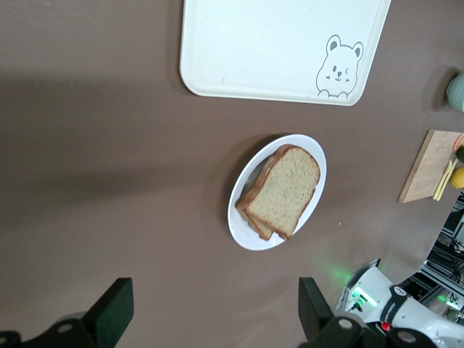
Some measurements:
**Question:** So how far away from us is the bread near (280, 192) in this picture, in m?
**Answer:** roughly 0.450 metres

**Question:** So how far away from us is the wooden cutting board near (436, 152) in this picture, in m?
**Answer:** roughly 0.866 metres

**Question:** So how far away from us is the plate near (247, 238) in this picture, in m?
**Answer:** roughly 0.502 metres

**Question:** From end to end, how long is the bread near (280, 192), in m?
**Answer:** roughly 0.158 metres

